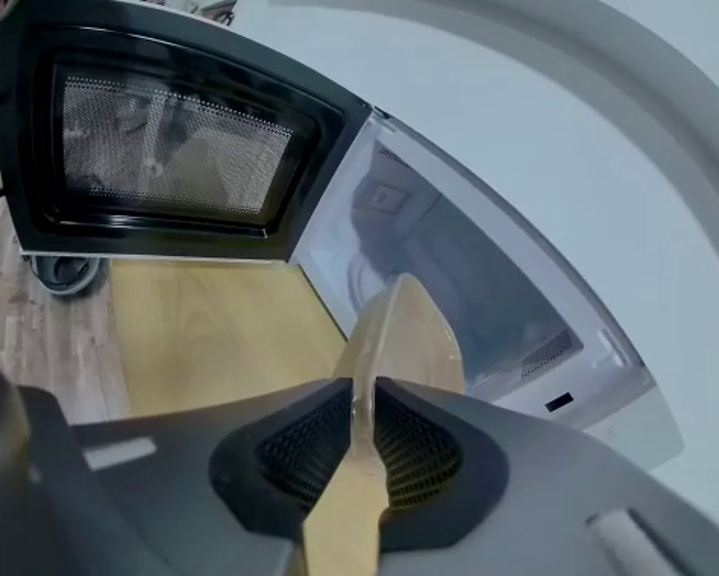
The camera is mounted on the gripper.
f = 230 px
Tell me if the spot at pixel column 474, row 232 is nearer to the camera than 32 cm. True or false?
false
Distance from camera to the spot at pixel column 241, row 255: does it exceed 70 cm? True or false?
false
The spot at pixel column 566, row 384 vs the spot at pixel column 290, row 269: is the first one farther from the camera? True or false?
false
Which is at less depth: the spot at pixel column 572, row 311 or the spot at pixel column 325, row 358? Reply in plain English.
It's the spot at pixel column 572, row 311.
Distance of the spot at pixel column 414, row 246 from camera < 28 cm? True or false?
false
